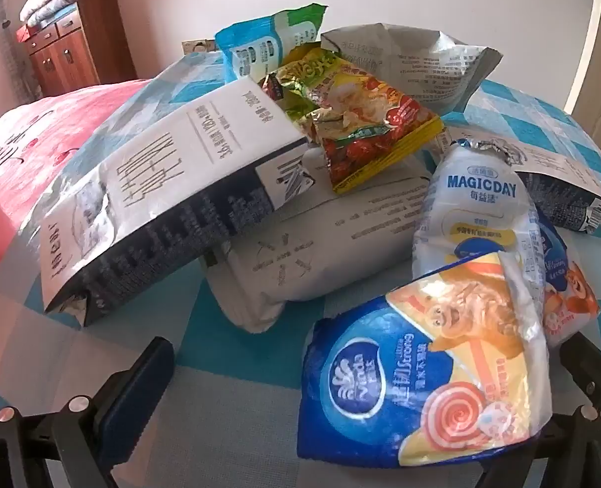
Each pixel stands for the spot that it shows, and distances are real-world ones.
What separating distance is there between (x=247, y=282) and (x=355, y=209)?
0.189 ft

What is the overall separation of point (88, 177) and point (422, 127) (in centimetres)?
16.9

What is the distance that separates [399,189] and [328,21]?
1378mm

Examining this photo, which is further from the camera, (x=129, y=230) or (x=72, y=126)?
(x=72, y=126)

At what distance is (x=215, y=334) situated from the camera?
127mm

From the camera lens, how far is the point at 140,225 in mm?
104

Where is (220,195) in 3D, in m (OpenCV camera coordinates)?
(-0.029, -0.018, 0.109)

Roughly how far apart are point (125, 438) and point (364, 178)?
142mm

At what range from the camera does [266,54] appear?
0.478 feet

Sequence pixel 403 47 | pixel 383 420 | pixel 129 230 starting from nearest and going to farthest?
pixel 383 420, pixel 129 230, pixel 403 47

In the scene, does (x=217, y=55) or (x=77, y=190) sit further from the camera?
(x=217, y=55)

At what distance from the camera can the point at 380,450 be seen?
6.8 centimetres

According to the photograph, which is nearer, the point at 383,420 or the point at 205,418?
the point at 383,420

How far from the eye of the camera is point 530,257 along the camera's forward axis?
0.102 metres

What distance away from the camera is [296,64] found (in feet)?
0.492

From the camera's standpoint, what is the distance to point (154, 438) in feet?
0.321

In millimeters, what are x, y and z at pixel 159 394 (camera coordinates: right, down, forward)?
(-51, 54, 92)

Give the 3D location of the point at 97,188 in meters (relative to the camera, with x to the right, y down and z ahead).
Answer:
(-0.093, -0.026, 0.116)

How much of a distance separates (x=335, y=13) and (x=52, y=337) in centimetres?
146.6

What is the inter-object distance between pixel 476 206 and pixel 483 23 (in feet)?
4.440

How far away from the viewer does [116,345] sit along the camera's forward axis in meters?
0.120

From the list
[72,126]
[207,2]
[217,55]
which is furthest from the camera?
[207,2]

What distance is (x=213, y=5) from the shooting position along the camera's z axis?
1.161m
